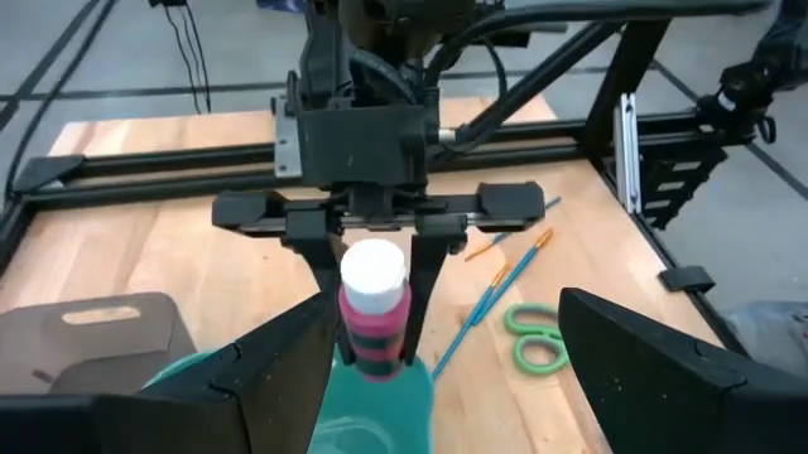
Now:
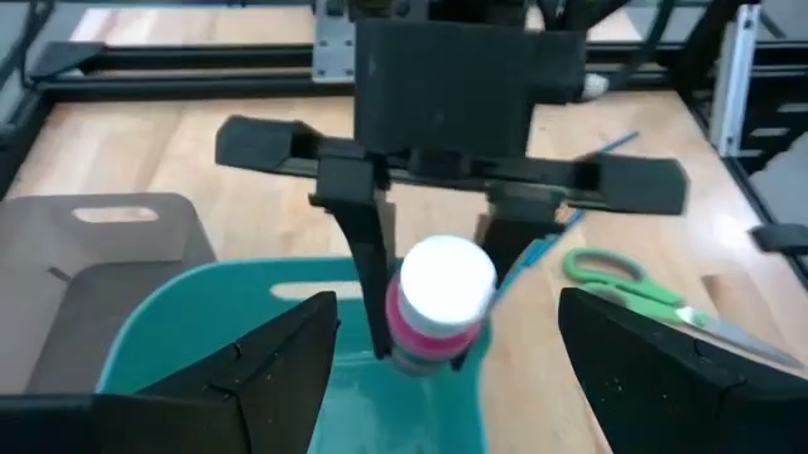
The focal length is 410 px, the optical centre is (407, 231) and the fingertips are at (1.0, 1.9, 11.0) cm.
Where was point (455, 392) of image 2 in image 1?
[412, 441]
